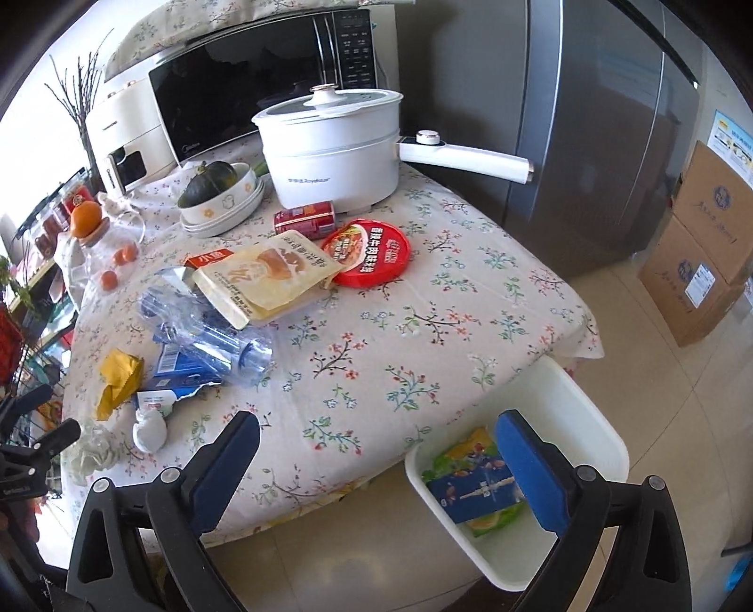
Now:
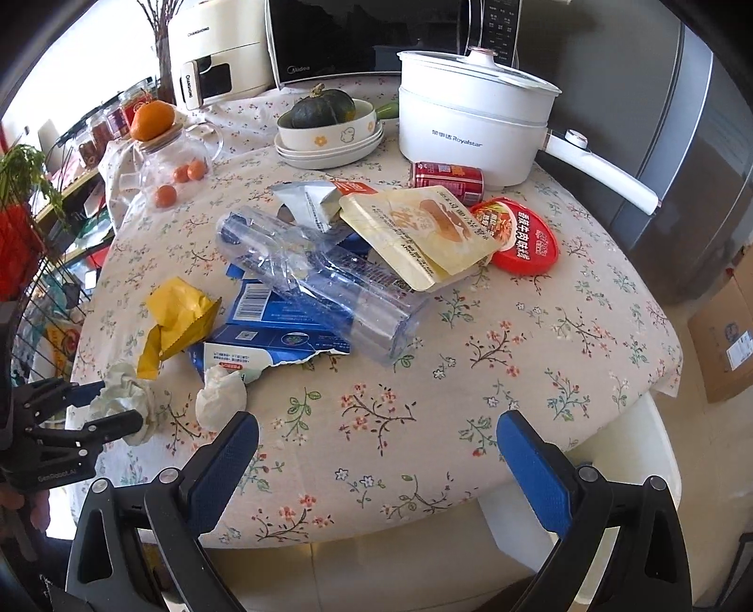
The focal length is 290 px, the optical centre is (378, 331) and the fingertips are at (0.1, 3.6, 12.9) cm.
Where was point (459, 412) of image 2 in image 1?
[303, 415]
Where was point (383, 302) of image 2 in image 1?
[224, 343]
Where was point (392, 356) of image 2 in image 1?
[253, 380]
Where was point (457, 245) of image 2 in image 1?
[287, 282]
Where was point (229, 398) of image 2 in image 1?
[154, 428]
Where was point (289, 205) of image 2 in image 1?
[171, 283]
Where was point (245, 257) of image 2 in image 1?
[160, 325]
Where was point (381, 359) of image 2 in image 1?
[246, 384]
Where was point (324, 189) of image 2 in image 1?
[181, 270]
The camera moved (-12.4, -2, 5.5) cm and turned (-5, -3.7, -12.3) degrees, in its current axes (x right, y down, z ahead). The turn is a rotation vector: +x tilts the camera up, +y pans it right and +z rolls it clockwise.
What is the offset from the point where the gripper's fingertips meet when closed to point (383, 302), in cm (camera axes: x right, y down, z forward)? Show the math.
Match in image 1: (224, 343)
Lens distortion: too large to triangulate
Estimated depth ≈ 18.9 cm
Right of the camera = (x − centre x) × depth ÷ focal length = (383 − 378) × 18.9 ÷ 290 = 0.3 cm
Down from the camera = (y − centre y) × depth ÷ focal length = (302 − 331) × 18.9 ÷ 290 = -1.9 cm
Offset = (right, down, depth) − fingertips = (0.3, -1.9, 18.9) − (0.1, 3.6, 12.9) = (0.2, -5.5, 6.0) cm
Would the fingertips close on that exact spot? no
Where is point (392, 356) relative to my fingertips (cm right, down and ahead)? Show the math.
Match in image 1: (253, 380)
Lens distortion: too large to triangulate
Estimated depth ≈ 21.9 cm
Right of the camera = (x − centre x) × depth ÷ focal length = (392 − 378) × 21.9 ÷ 290 = 1.1 cm
Down from the camera = (y − centre y) × depth ÷ focal length = (356 − 331) × 21.9 ÷ 290 = 1.9 cm
Offset = (right, down, depth) − fingertips = (1.1, 1.9, 21.9) − (0.1, 3.6, 12.9) = (1.0, -1.7, 9.0) cm
Would the fingertips close on that exact spot? no
